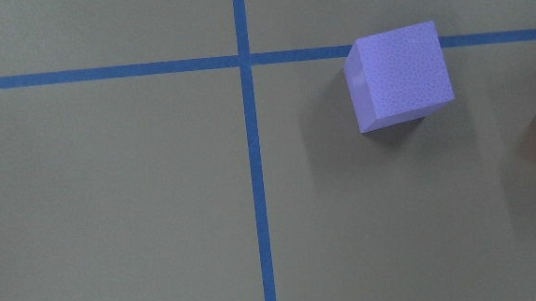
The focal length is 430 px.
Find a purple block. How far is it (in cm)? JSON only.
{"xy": [395, 68], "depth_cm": 31.9}
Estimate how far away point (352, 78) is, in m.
0.358
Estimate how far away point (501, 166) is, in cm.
38.2
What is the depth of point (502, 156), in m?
0.383
